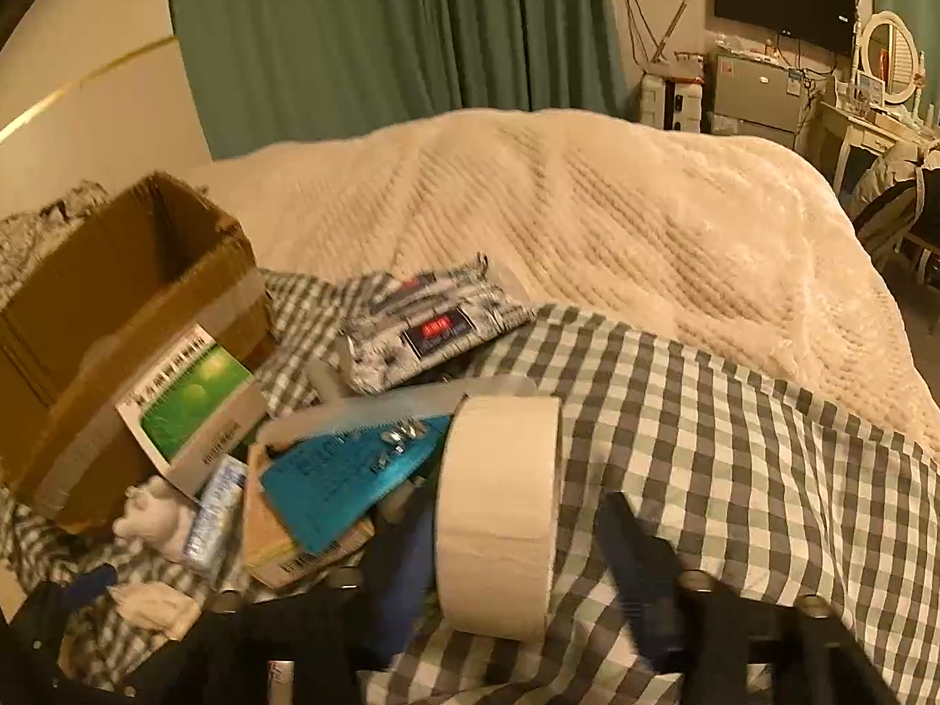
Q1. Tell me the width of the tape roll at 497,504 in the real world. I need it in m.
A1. I'd put it at 0.031 m.

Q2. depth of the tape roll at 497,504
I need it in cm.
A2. Around 10.3 cm.

